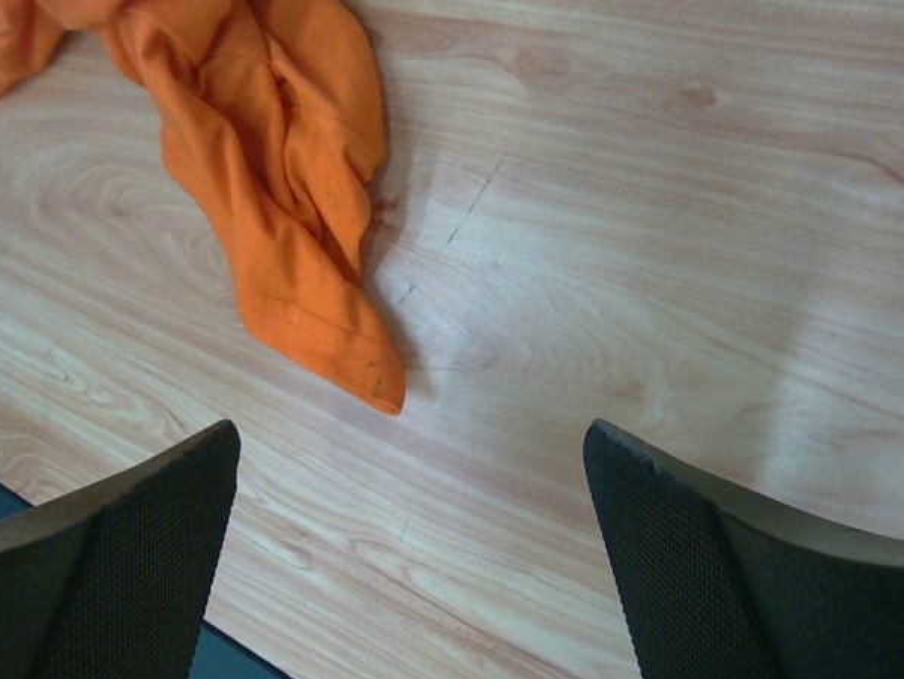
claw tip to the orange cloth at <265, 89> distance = 14 centimeters.
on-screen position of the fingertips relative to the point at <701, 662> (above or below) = Above.
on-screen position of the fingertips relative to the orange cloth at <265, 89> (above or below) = Below.
